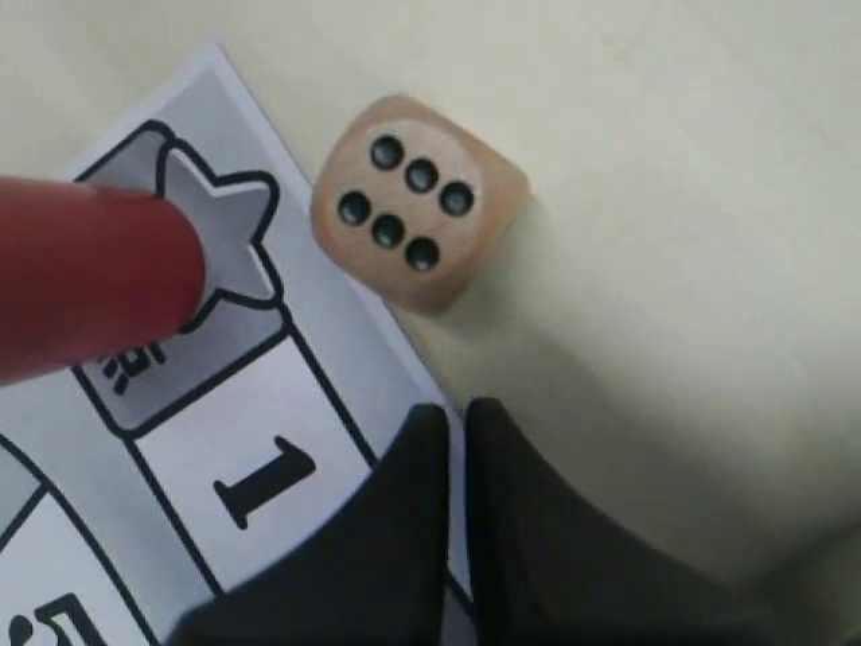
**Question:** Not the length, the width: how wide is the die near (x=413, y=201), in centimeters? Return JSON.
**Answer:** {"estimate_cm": 2.9}

